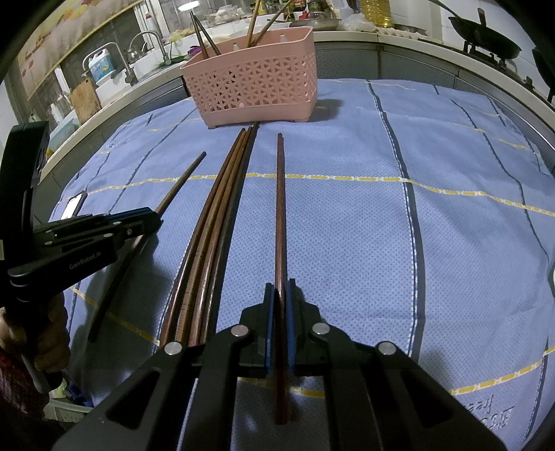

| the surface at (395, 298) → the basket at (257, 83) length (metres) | 0.247 |
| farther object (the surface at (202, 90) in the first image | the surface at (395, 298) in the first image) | surface at (202, 90) in the first image |
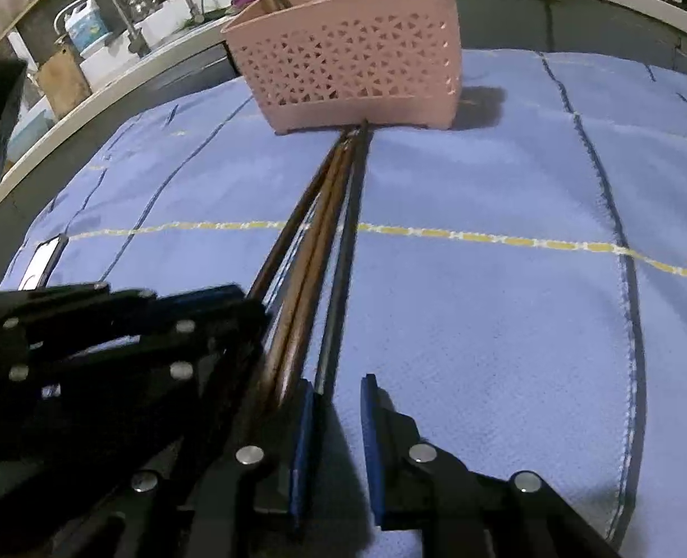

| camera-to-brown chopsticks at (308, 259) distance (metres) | 0.169 |
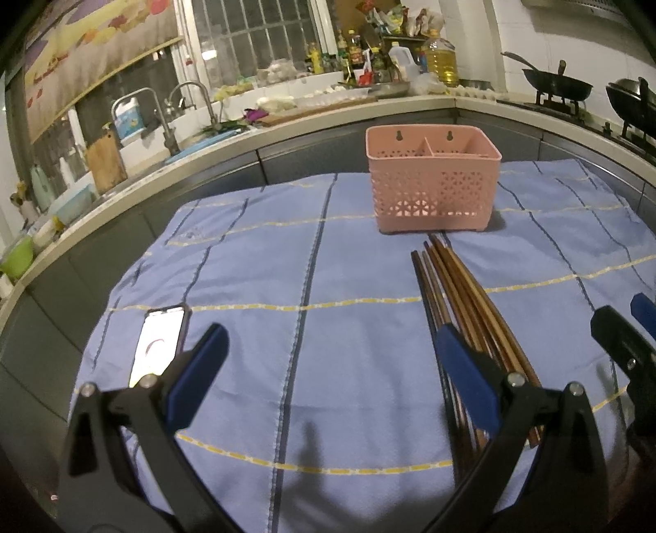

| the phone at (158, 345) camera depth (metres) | 0.228 |
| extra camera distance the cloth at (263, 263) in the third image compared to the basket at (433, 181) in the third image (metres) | 0.052 |
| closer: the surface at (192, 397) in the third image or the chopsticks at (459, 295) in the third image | surface at (192, 397) in the third image |
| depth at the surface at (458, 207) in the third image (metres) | 0.277 |
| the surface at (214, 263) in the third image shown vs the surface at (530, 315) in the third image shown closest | surface at (530, 315) in the third image shown |
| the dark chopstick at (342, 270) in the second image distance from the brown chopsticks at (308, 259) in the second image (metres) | 0.019 |
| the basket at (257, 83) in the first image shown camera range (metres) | 0.196 |
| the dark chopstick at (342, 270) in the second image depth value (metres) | 0.162 |
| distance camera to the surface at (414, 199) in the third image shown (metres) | 0.282 |
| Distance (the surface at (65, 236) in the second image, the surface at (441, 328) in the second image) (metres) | 0.397 |
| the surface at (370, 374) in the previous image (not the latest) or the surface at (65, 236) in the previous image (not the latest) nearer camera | surface at (370, 374) in the previous image (not the latest) |
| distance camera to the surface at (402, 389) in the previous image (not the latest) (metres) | 0.123 |
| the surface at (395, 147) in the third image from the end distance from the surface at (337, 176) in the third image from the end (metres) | 0.077 |
